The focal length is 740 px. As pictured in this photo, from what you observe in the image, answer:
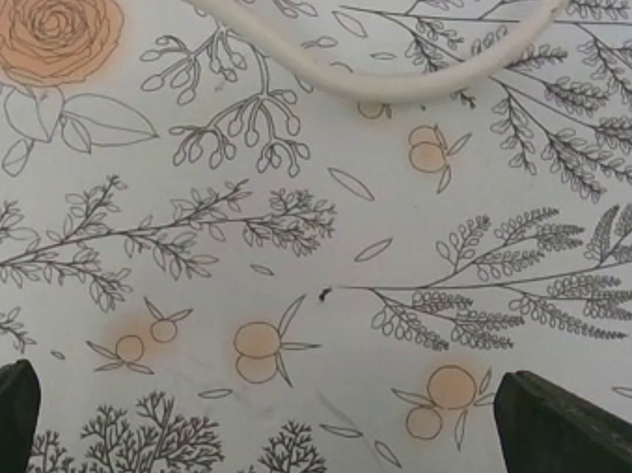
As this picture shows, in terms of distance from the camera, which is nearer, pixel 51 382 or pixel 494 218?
pixel 51 382

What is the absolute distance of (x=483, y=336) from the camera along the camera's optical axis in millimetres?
182

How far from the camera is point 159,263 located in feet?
0.59

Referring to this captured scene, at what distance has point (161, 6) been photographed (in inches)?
8.07

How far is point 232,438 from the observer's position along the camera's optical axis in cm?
16.7

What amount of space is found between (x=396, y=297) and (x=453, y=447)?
0.04 metres

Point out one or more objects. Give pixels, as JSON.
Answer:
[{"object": "white cord", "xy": [235, 8]}]

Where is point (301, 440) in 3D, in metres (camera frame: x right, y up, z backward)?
(-0.004, -0.048, -0.169)

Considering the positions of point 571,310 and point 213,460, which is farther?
point 571,310

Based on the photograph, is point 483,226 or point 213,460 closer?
point 213,460

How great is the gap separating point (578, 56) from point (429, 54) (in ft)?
0.14

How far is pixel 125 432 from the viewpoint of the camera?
16.5 centimetres

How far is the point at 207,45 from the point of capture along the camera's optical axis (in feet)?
0.66

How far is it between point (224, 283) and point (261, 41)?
0.07m

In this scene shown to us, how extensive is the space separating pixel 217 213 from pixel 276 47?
50 mm

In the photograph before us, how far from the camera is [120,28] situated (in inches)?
7.93

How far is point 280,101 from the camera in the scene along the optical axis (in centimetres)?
19.8

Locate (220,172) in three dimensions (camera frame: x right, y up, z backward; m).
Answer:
(-0.025, 0.016, -0.190)
